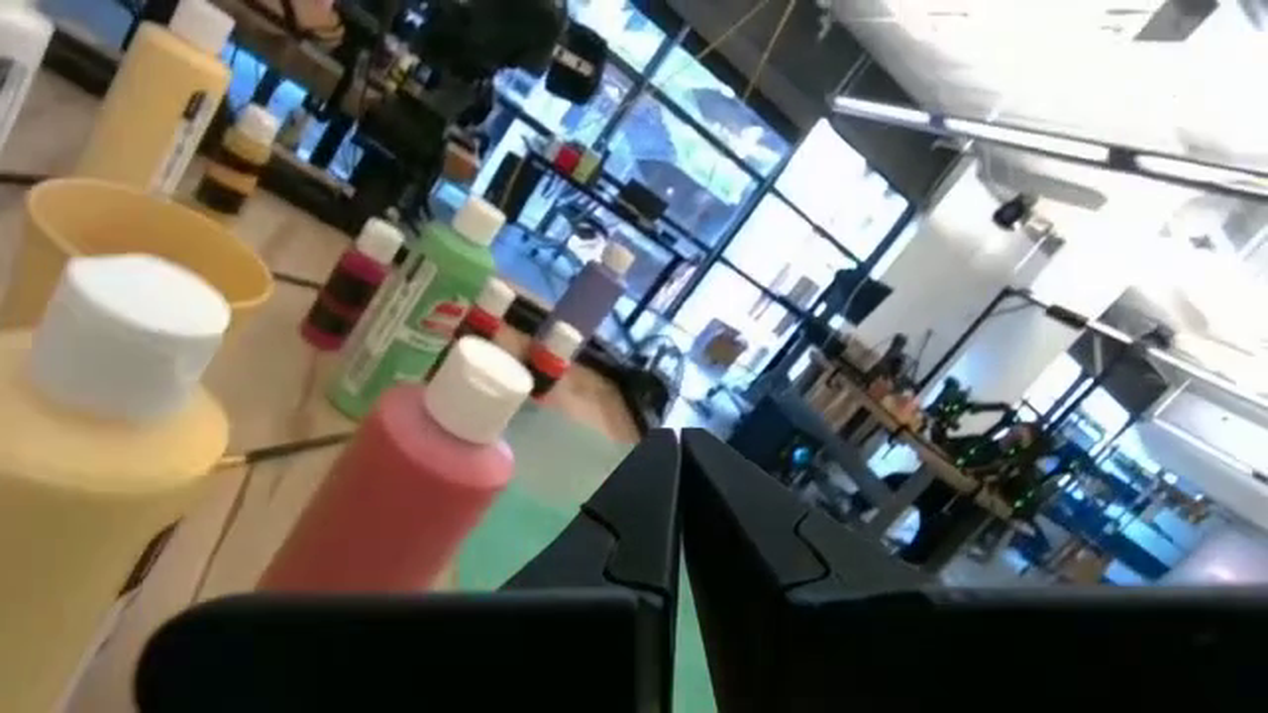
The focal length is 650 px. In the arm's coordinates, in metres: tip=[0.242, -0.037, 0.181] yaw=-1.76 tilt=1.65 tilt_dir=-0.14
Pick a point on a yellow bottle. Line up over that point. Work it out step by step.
Yellow bottle: pixel (98, 436)
Where the gripper would land: below the picture
Gap right in the picture: about -0.091 m
Gap up in the picture: about 0.009 m
Picture right, in the arm's axes = (cos(yaw), sin(yaw)) = (cos(-1.76), sin(-1.76)) = (-0.188, -0.982)
Picture up, in the arm's axes = (-sin(yaw), cos(yaw)) = (0.982, -0.188)
Move = gap right * picture right + gap up * picture up = -0.091 * (-0.188, -0.982) + 0.009 * (0.982, -0.188) = (0.026, 0.088) m
Goal = tip + move = (0.242, -0.037) + (0.026, 0.088) = (0.268, 0.051) m
Length of the move = sqrt(0.026^2 + 0.088^2) = 0.092 m
Lined up before the move (within 0.02 m)? 0.092 >= 0.02, so no
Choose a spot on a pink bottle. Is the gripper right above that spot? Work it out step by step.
Pink bottle: pixel (407, 506)
Where the gripper would land: below the picture
Gap right in the picture: about -0.037 m
Gap up in the picture: about 0.068 m
Picture right, in the arm's axes = (cos(yaw), sin(yaw)) = (cos(-1.76), sin(-1.76)) = (-0.188, -0.982)
Picture up, in the arm's axes = (-sin(yaw), cos(yaw)) = (0.982, -0.188)
Move = gap right * picture right + gap up * picture up = -0.037 * (-0.188, -0.982) + 0.068 * (0.982, -0.188) = (0.074, 0.024) m
Goal = tip + move = (0.242, -0.037) + (0.074, 0.024) = (0.316, -0.013) m
Length of the move = sqrt(0.074^2 + 0.024^2) = 0.078 m
Lined up (within 0.02 m)? 0.078 >= 0.02, so no
